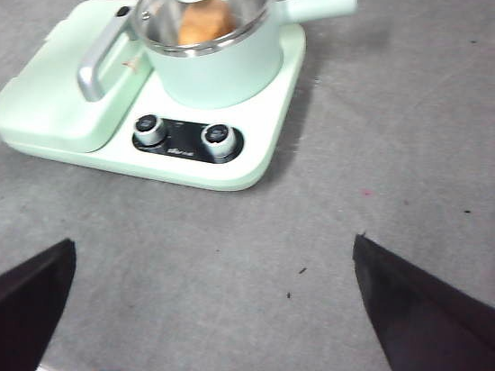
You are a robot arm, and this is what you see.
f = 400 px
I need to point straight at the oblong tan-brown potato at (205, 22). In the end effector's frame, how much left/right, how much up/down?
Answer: 0.9 centimetres to the left, then 4.6 centimetres up.
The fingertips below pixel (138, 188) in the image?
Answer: Yes.
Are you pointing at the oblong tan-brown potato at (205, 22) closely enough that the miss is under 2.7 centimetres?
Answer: No.
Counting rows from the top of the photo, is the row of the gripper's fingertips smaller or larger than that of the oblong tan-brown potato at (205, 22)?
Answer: Larger.
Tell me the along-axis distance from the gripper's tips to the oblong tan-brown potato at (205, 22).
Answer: 34.6 centimetres.
